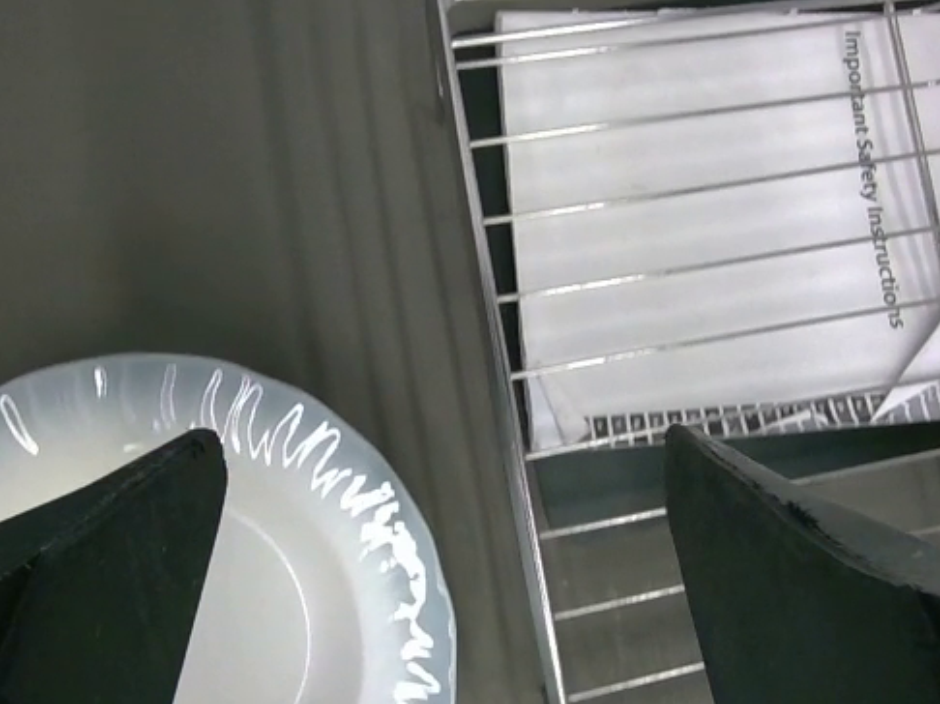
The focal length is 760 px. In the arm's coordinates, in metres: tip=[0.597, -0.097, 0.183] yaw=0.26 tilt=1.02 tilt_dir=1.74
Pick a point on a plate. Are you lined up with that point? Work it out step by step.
Plate: pixel (316, 697)
Where the gripper would land if lowered straight down: (390, 451)
Error right in the image ≈ -0.027 m
Error up in the image ≈ -0.086 m
Image right, in the arm's axes = (cos(yaw), sin(yaw)) = (cos(0.26), sin(0.26)) = (0.966, 0.257)
Image up, in the arm's axes = (-sin(yaw), cos(yaw)) = (-0.257, 0.966)
Move = error right × image right + error up × image up = -0.027 × (0.966, 0.257) + (-0.086) × (-0.257, 0.966) = (-0.004, -0.090) m
New position = tip + move = (0.597, -0.097) + (-0.004, -0.090) = (0.593, -0.187) m
Length of the move = √((-0.004)² + (-0.090)²) = 0.090 m
Lined up (within 0.02 m)? 0.090 ≥ 0.02, so no
